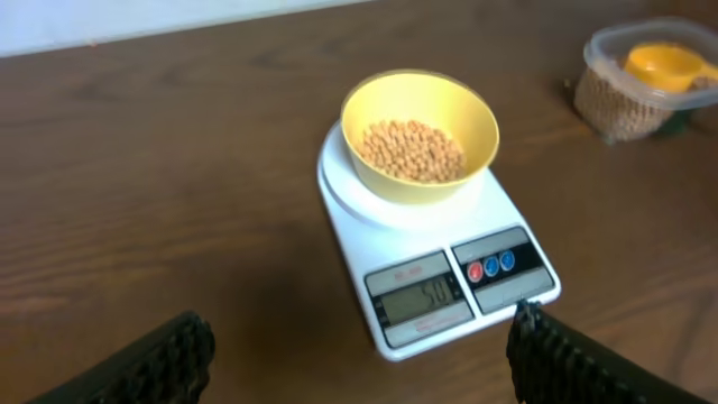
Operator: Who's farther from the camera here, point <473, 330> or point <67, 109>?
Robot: Point <67, 109>.
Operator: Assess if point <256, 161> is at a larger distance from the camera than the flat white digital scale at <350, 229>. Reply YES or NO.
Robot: YES.
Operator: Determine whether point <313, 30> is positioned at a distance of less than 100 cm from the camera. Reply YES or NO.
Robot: YES.
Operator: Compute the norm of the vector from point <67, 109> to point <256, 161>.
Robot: 21.8 cm.
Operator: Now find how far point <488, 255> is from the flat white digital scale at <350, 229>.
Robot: 11.1 cm.
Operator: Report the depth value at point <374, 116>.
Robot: 32.0 cm.
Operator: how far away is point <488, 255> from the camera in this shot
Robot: 28.7 cm.
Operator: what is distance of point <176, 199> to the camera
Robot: 32.5 cm.
